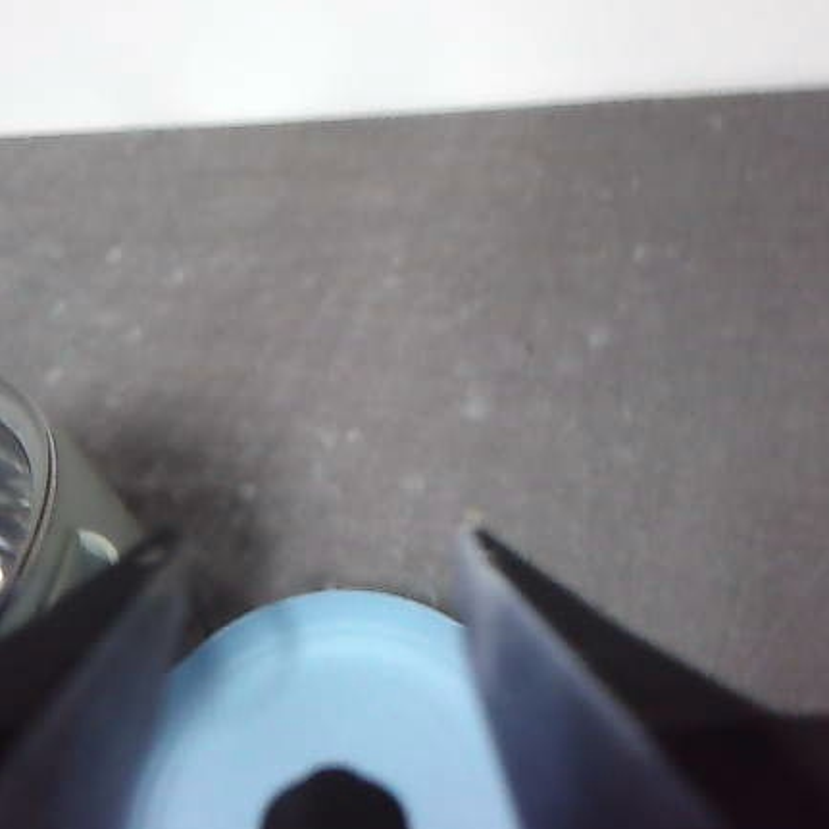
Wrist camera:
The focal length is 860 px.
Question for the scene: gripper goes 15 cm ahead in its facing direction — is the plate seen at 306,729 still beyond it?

yes

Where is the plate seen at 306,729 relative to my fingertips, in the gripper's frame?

left 0.6 cm / down 23.0 cm / forward 20.6 cm

